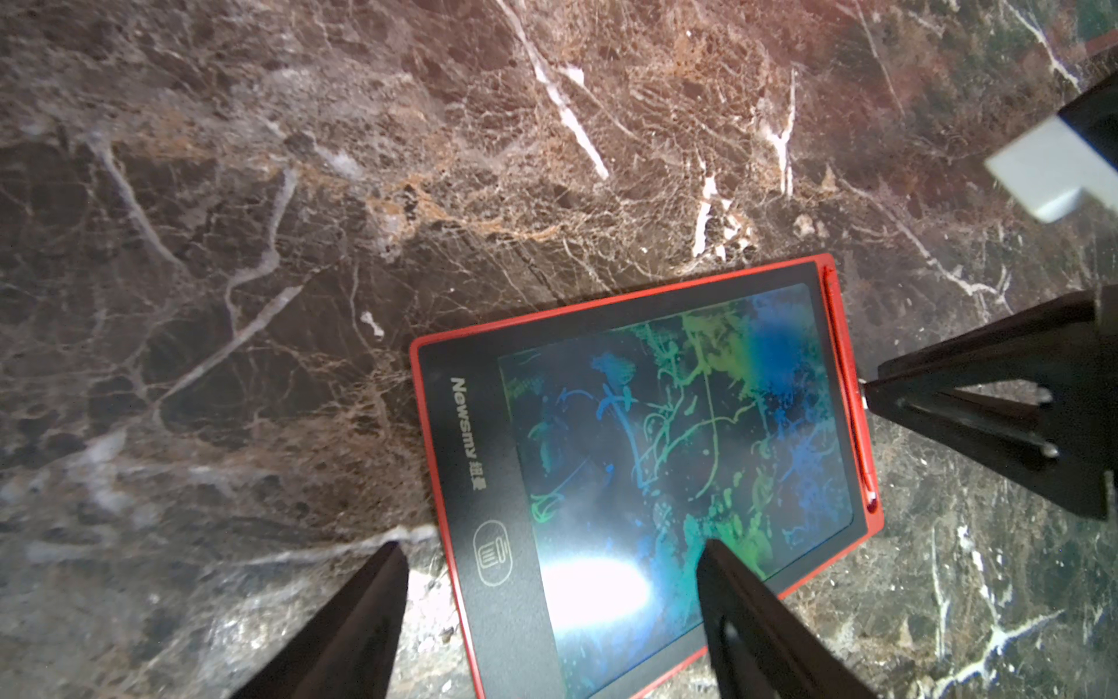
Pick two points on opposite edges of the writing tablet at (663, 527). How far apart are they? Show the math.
True size ≈ 14.3 cm
Opposite edges: (617, 296), (690, 661)
Size in pixels = √((690 - 617)² + (661 - 296)²) = 372 px
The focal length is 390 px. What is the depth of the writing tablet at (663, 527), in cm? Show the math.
Depth = focal length × true size / size in pixels = 390 × 14.3 / 372 = 15.0 cm
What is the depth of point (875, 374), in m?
0.225
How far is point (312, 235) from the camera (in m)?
0.122
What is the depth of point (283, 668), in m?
0.060
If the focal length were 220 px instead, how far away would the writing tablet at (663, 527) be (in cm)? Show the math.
Depth = focal length × true size / size in pixels = 220 × 14.3 / 372 = 8.5 cm
